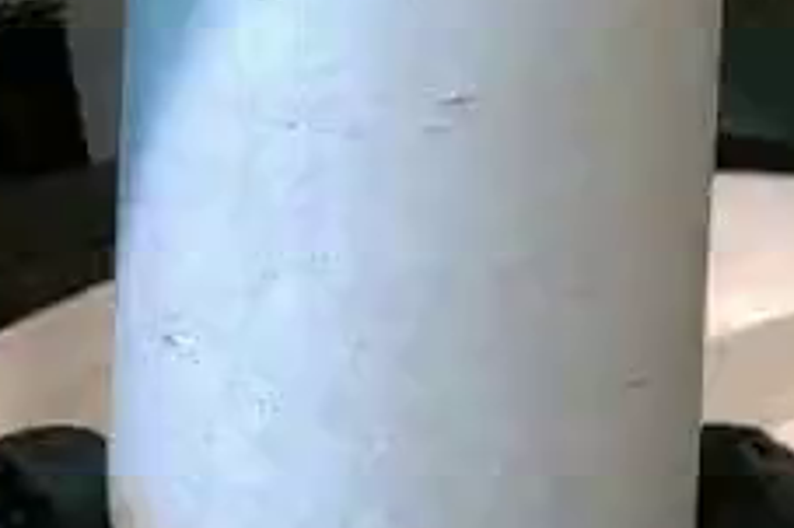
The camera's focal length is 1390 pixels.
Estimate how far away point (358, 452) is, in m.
0.09
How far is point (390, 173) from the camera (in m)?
0.09
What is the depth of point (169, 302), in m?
0.09
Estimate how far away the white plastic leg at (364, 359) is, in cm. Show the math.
Real size ≈ 3.9 cm
Edge pixels: (116, 348), (702, 376)
Size in pixels = sqrt((702 - 116)^2 + (376 - 348)^2) = 587 px
Depth = focal length * real size / size in pixels = 1390 * 3.9 / 587 = 9.2 cm
